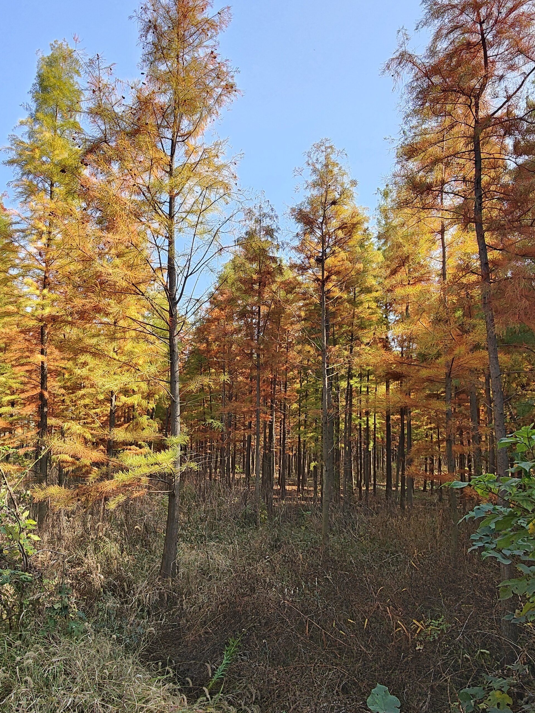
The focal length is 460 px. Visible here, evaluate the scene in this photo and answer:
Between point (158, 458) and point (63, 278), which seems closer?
point (158, 458)

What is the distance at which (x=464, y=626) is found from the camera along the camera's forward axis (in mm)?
4512

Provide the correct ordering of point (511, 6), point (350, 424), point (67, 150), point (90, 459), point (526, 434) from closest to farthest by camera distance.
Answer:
point (526, 434) < point (511, 6) < point (90, 459) < point (67, 150) < point (350, 424)

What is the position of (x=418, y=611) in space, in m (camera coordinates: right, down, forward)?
(1.65, 2.85, 5.19)

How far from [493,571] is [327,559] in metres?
2.49

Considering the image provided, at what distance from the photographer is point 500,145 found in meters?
6.46

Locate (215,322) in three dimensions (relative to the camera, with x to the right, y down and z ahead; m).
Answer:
(-1.72, -1.05, 14.62)

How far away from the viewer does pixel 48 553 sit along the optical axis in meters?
4.76

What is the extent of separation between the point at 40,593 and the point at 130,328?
3781 mm

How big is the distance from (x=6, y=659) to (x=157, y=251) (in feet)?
17.1

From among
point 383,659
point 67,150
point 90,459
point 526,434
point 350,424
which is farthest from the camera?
point 350,424

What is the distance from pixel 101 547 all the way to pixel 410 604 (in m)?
5.06

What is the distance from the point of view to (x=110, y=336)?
7033 mm

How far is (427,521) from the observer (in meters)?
9.77

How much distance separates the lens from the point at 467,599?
5.38 metres

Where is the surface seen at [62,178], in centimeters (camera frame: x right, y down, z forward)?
(-458, -391, 1006)

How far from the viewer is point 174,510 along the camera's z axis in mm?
6459

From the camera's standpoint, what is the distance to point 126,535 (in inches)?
340

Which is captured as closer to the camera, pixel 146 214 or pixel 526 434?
pixel 526 434

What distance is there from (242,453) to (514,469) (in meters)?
23.6

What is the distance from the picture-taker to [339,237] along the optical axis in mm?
10468

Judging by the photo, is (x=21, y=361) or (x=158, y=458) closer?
(x=158, y=458)

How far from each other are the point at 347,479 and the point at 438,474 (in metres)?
8.02
